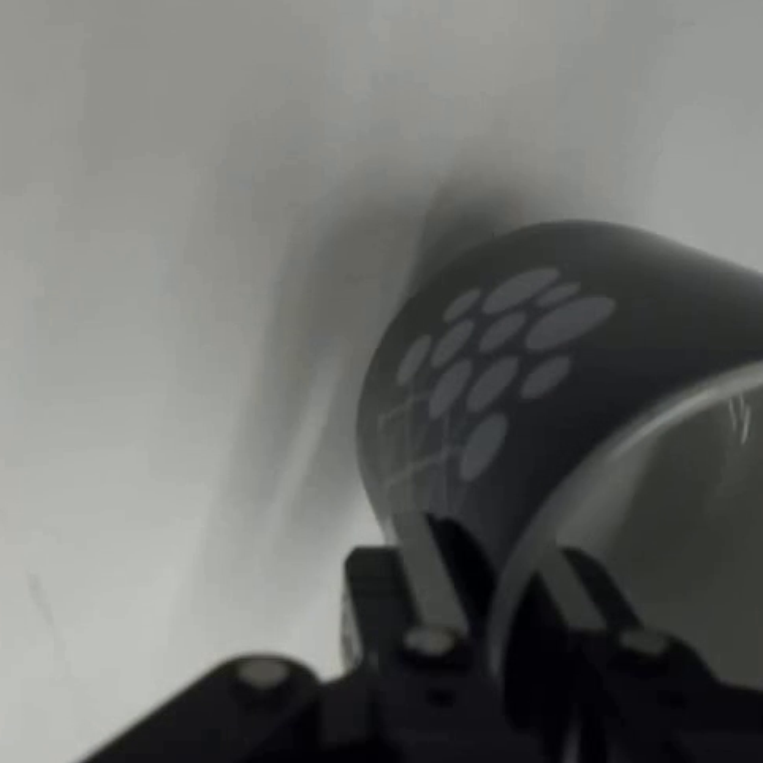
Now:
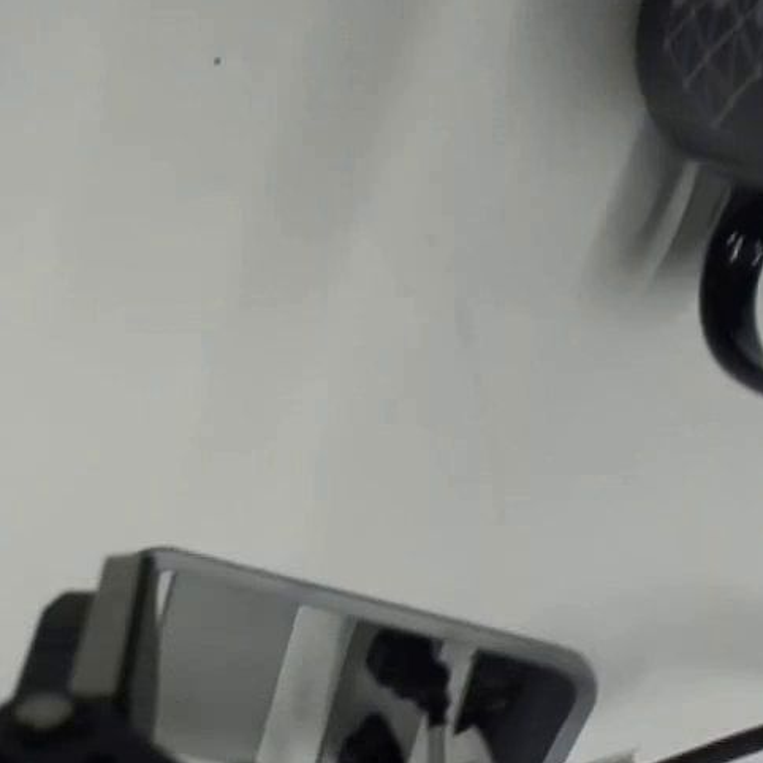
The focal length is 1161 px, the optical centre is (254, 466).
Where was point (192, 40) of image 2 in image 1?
out of view
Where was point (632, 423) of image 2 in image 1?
hidden
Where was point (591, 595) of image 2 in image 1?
out of view
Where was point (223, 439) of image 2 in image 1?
out of view
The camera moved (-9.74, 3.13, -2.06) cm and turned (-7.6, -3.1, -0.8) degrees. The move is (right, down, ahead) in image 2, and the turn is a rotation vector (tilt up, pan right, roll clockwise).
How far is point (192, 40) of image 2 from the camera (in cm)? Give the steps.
In image 1: out of view, so can't triangulate
Depth by eye ≈ 29.4 cm
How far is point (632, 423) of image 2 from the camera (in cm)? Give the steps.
In image 1: hidden, so can't triangulate
Depth by eye ≈ 34.0 cm
